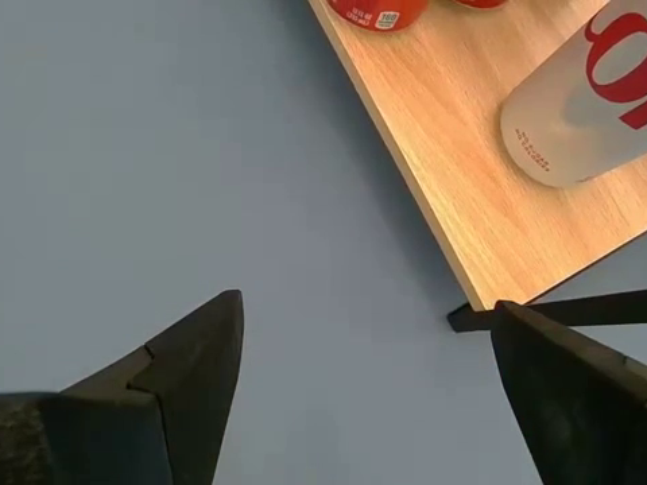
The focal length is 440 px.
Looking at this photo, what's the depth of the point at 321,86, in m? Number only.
0.28

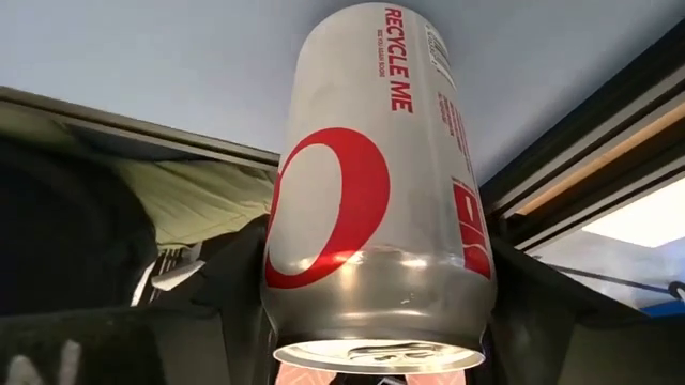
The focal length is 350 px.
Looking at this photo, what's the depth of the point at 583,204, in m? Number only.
0.22

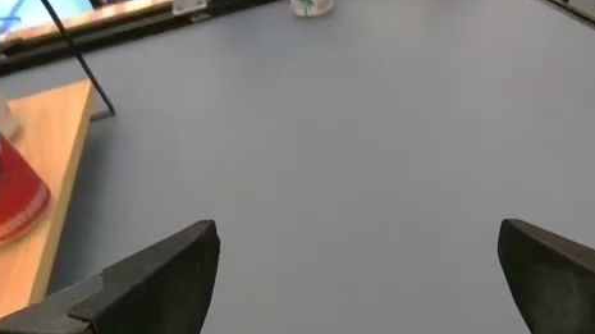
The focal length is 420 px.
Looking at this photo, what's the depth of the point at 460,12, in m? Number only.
0.59

